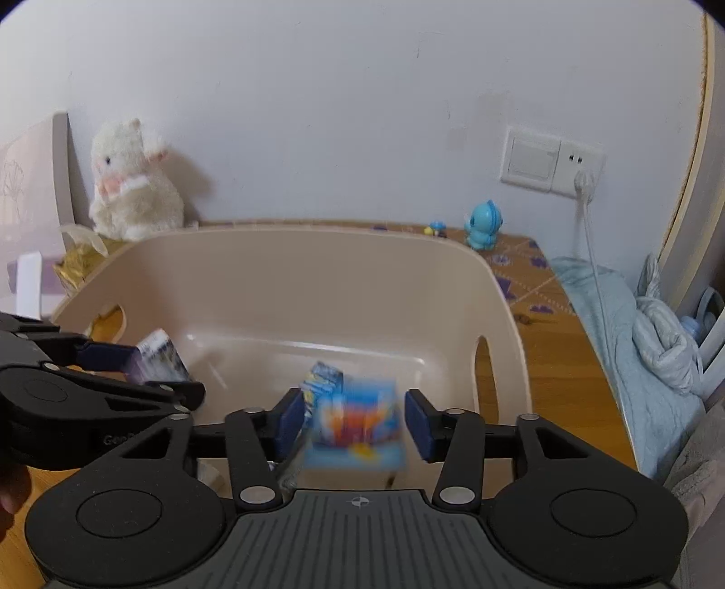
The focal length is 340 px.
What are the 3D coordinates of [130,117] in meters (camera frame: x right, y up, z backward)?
(-0.394, 0.341, -0.392)

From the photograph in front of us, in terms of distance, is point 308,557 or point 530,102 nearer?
point 308,557

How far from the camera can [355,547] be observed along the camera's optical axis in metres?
0.04

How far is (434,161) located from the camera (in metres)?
0.44

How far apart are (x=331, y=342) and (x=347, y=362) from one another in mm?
24

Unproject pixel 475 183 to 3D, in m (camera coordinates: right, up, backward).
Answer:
(0.169, 0.203, -0.459)

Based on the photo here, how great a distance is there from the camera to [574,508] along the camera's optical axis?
4.7 cm

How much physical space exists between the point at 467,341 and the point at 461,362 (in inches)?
0.75

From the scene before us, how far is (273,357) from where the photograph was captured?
296 mm

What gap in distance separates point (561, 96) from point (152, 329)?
1.936ft

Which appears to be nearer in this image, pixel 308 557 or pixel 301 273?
pixel 308 557

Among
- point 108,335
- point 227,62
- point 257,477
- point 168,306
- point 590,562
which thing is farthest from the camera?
point 227,62

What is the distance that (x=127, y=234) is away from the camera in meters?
0.40

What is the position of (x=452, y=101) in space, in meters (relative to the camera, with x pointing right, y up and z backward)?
(0.122, 0.297, -0.382)

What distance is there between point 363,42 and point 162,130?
342 mm

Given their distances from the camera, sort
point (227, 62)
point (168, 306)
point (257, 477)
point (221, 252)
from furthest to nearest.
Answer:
point (227, 62) > point (168, 306) > point (221, 252) > point (257, 477)

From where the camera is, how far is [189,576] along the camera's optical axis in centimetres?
3.4

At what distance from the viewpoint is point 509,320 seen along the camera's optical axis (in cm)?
16.7

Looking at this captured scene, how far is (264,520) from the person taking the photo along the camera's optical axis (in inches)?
1.95

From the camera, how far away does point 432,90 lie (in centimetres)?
37.4

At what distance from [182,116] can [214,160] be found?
0.317 ft

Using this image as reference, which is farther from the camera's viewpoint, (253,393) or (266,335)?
(266,335)

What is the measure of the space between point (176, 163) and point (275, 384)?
1.427 feet
